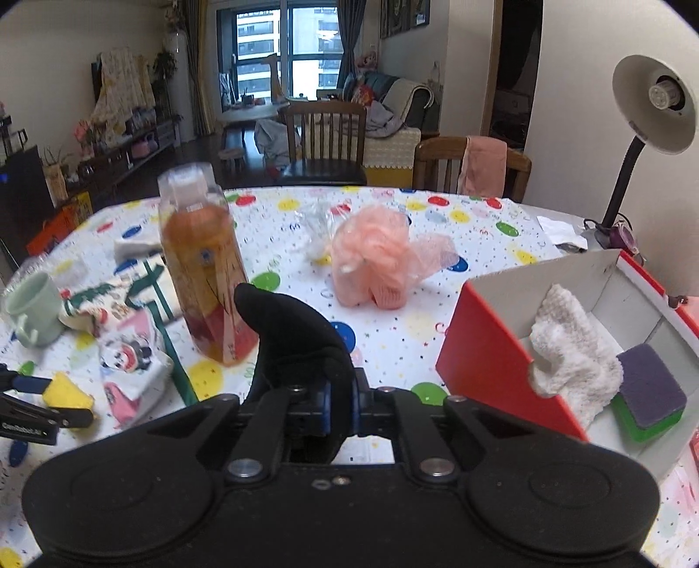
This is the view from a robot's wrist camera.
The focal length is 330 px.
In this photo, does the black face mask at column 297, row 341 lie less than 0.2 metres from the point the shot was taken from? Yes
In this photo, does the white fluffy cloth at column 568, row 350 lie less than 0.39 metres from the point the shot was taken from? Yes
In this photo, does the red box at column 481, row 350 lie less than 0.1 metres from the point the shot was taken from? No
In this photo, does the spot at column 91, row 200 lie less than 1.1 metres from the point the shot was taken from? No
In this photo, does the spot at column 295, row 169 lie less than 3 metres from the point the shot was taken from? Yes
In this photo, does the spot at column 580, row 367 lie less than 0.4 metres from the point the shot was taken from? Yes
